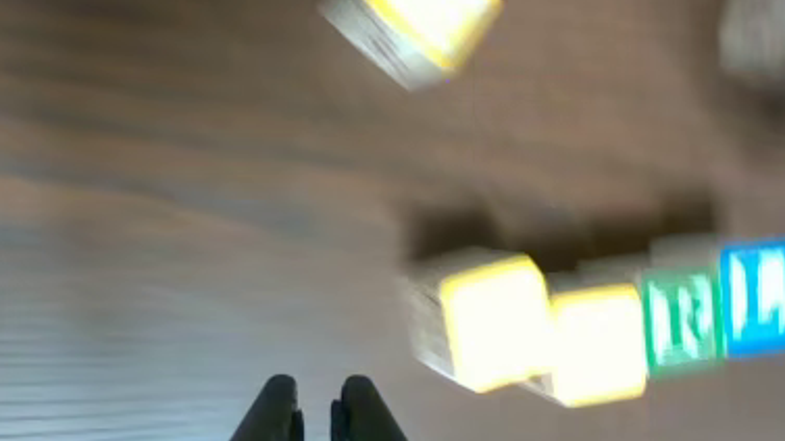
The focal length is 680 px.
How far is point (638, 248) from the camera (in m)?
0.24
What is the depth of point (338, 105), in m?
0.22
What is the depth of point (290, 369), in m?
0.21
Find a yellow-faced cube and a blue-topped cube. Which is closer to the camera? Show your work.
Yellow-faced cube: pixel (413, 7), depth ≈ 19.2 cm
Blue-topped cube: pixel (758, 265), depth ≈ 21.9 cm
Compare the depths: 19.2 < 21.9
Closer: yellow-faced cube
